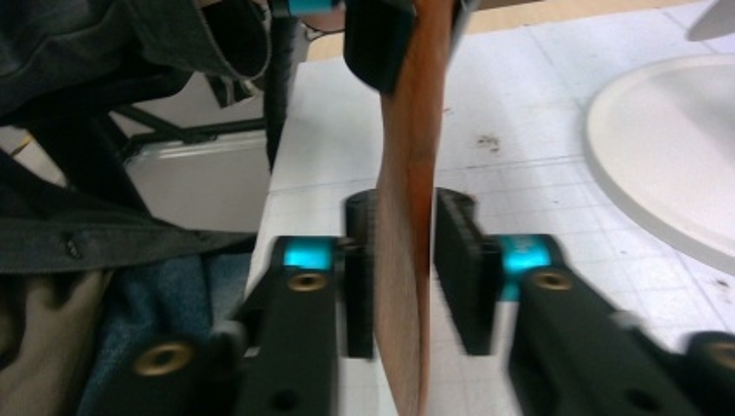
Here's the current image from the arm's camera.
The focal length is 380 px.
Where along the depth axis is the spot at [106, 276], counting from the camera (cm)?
27.6 cm.
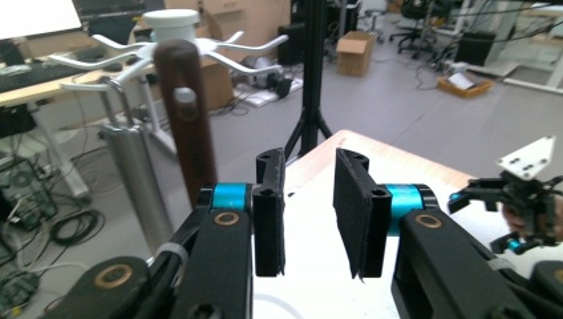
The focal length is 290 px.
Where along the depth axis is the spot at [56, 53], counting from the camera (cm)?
156.5 cm.
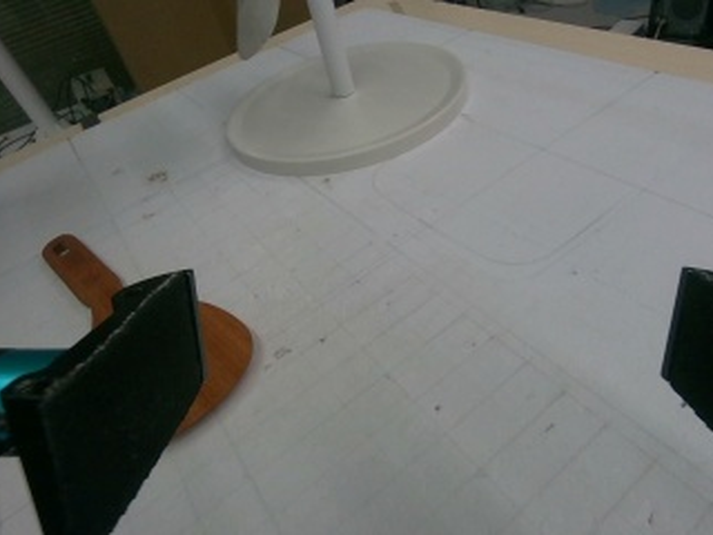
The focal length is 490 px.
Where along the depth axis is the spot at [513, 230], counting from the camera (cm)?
26.5 cm.
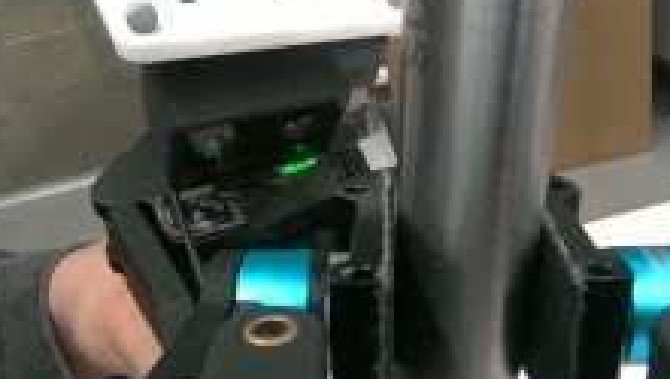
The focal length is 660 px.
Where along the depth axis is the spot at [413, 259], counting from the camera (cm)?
8.8 cm.
